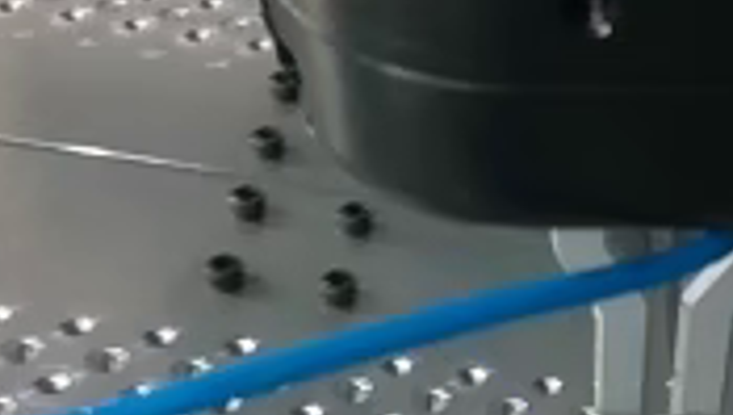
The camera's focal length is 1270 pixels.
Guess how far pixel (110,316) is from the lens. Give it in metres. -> ~0.339 metres
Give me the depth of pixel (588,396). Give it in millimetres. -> ~327 millimetres
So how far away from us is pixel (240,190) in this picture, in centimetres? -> ~37.5 centimetres
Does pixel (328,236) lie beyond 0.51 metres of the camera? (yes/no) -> no
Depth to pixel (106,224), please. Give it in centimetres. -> ~36.6 centimetres
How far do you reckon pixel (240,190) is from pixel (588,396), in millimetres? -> ~117 millimetres
